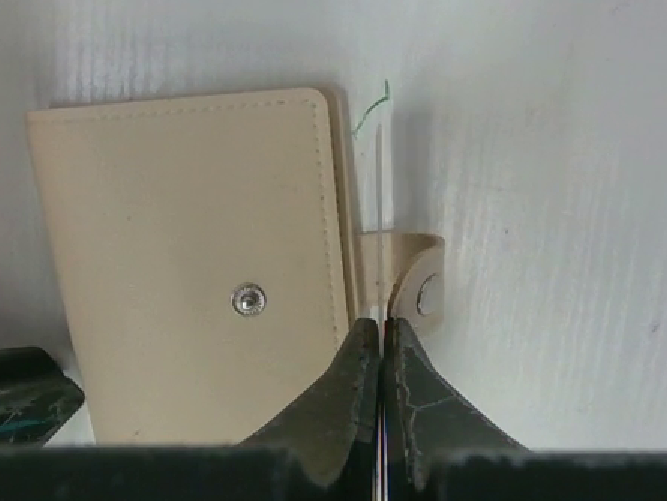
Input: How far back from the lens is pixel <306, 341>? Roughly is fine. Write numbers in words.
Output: seventeen centimetres
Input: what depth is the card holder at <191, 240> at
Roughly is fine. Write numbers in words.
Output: seventeen centimetres
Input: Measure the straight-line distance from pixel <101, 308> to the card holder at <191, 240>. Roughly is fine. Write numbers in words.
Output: three centimetres
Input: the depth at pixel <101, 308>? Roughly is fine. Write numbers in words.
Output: eighteen centimetres
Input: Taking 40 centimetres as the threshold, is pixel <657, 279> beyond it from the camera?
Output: no
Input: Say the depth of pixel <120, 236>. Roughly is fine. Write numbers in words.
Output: seventeen centimetres
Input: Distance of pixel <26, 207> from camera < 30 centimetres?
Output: yes
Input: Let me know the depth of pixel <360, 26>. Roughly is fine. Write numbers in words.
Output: seventeen centimetres
